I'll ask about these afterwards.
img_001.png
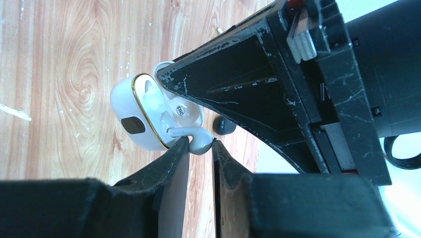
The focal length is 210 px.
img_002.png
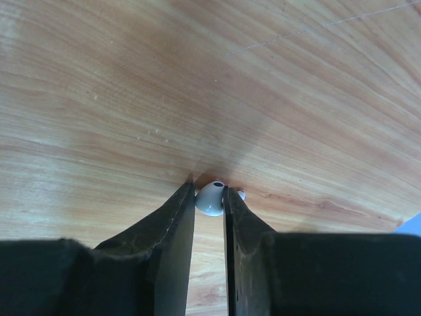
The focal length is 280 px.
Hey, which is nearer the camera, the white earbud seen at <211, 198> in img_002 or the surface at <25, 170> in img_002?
the surface at <25, 170> in img_002
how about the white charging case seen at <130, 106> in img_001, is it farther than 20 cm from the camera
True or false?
false
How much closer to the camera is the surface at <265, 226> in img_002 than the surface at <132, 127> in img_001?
4.6 cm
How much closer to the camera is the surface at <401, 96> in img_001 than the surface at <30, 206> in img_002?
5.3 cm
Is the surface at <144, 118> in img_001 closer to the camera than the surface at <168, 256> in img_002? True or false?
false
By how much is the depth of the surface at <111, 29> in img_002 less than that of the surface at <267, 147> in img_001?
56.5 cm
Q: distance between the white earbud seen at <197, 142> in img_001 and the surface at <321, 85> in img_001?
8.1 cm
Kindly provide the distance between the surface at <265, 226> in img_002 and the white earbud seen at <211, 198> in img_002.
6.5 cm
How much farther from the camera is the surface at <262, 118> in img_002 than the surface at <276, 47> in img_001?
5.2 cm
